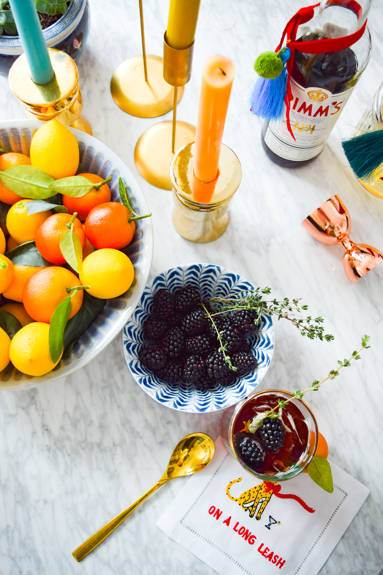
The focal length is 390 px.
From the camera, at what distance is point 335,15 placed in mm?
496

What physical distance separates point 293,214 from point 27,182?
1.45 ft

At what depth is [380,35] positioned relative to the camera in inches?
29.7

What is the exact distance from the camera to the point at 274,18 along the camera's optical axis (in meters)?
0.76

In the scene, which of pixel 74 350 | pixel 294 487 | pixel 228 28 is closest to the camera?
pixel 74 350

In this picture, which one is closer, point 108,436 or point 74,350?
point 74,350

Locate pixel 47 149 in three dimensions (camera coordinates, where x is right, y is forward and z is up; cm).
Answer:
(-18, 50, 18)

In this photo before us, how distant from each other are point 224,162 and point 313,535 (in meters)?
0.58

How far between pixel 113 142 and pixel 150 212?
0.54 ft

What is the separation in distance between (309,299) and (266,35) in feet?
1.69

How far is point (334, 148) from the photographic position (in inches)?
28.3

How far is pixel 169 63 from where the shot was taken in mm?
458

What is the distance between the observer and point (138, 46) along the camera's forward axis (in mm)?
744

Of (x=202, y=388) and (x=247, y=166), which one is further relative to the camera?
(x=247, y=166)

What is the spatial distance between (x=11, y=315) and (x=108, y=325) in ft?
0.42

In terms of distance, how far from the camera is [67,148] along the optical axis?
50cm

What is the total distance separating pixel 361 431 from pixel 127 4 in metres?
0.89

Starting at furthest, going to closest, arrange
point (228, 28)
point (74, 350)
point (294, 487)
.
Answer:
point (228, 28), point (294, 487), point (74, 350)

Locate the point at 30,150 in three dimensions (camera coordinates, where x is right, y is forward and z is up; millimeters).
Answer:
(-223, 539, 188)

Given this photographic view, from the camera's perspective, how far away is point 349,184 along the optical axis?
2.33 ft

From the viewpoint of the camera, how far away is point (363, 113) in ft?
2.32

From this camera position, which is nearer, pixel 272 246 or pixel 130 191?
pixel 130 191

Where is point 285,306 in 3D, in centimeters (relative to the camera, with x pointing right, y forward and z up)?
(14, 58, -3)
